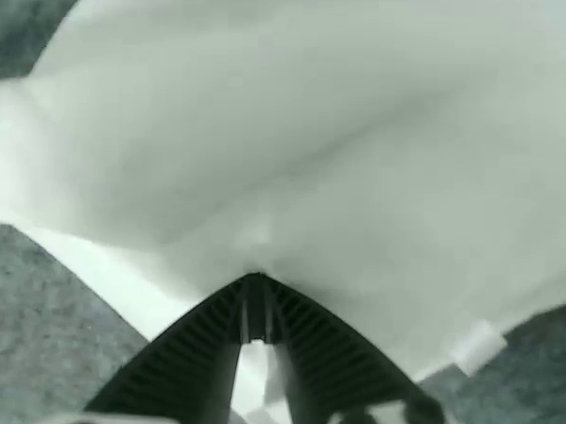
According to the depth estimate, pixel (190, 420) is 91 mm from the camera.
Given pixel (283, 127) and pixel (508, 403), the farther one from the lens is pixel (508, 403).
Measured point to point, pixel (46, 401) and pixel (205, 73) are 119 mm apart.
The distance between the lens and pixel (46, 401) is 142 mm.
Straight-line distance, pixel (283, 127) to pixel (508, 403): 115 mm.
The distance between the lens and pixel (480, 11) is 101 mm.
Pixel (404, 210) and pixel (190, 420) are 78 mm apart.
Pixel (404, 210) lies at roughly 123 mm from the camera.
